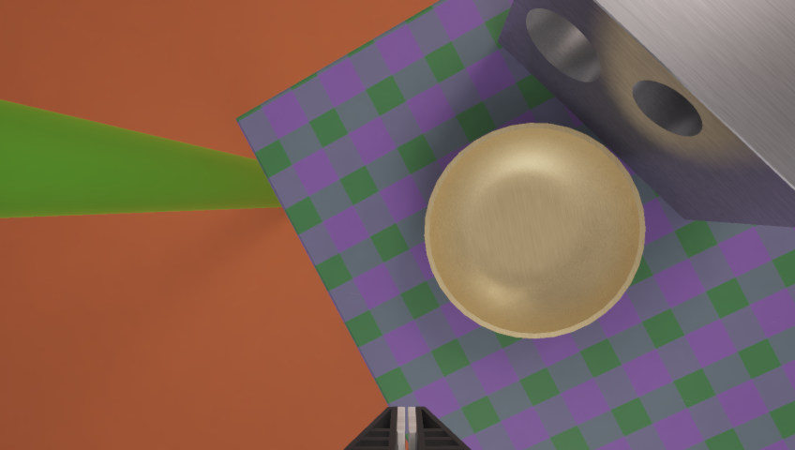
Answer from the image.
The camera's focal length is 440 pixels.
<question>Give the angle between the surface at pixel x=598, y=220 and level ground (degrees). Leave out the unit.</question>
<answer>34</answer>
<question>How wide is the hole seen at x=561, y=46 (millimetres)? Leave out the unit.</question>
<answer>48</answer>
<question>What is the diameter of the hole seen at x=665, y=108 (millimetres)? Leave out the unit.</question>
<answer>34</answer>
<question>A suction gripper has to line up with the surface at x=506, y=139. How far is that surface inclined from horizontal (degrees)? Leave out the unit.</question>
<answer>58</answer>
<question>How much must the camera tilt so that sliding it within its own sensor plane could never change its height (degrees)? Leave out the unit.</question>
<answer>6</answer>
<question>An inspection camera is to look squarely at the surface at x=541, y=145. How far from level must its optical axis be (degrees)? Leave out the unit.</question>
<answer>44</answer>
